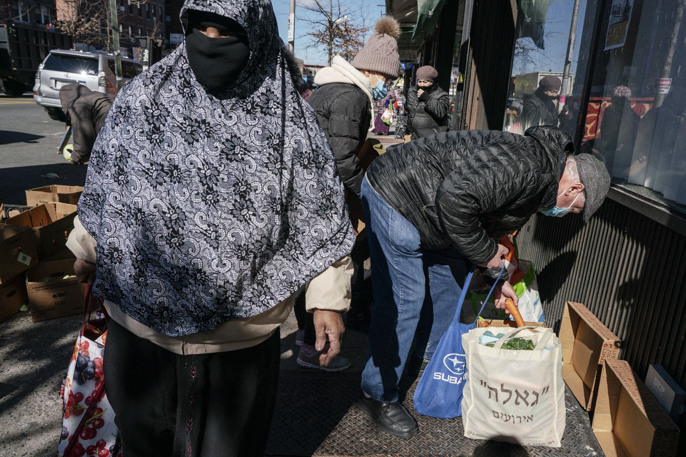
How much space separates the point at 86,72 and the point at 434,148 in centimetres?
1665

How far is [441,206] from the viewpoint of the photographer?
2.22m

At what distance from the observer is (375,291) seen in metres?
2.76

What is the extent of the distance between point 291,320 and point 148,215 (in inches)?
110

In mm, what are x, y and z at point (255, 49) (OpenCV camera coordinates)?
(-252, -516, 1511)

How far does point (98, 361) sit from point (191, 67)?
119 cm

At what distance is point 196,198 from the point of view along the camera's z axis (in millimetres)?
1470

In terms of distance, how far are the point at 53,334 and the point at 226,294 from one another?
2.80m

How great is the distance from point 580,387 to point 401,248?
150cm

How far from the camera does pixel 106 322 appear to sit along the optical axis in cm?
208

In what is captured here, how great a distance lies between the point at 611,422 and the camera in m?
2.75

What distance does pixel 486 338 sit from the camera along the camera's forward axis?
2441 mm

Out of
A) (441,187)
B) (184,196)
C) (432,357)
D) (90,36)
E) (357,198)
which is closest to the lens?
(184,196)

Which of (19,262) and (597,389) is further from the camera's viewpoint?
(19,262)

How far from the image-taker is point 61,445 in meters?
2.06

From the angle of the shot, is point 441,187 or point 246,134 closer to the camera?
point 246,134

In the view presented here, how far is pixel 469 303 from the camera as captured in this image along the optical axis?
3141 millimetres

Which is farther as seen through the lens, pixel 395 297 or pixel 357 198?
pixel 357 198

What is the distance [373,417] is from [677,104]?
2267 mm

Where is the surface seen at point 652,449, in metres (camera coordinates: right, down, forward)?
(1.31, 0.93, 2.22)

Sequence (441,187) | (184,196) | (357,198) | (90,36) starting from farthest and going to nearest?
(90,36)
(357,198)
(441,187)
(184,196)

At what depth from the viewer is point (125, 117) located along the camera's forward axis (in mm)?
1508

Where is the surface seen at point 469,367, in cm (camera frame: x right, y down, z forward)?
(59, 64, 242)
